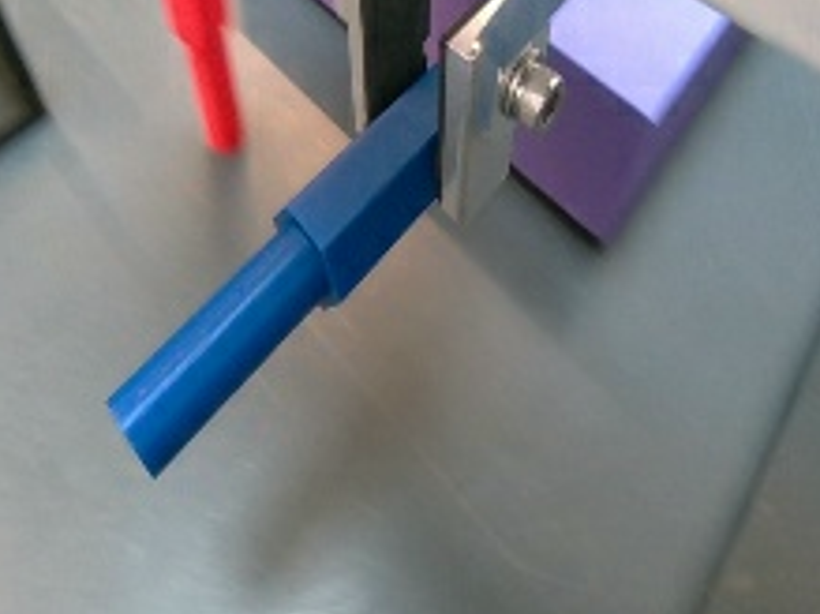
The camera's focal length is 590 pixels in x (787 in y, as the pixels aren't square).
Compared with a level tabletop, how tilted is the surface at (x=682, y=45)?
0°
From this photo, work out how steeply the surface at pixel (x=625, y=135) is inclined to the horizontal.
90°
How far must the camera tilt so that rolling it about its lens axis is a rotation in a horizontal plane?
31°
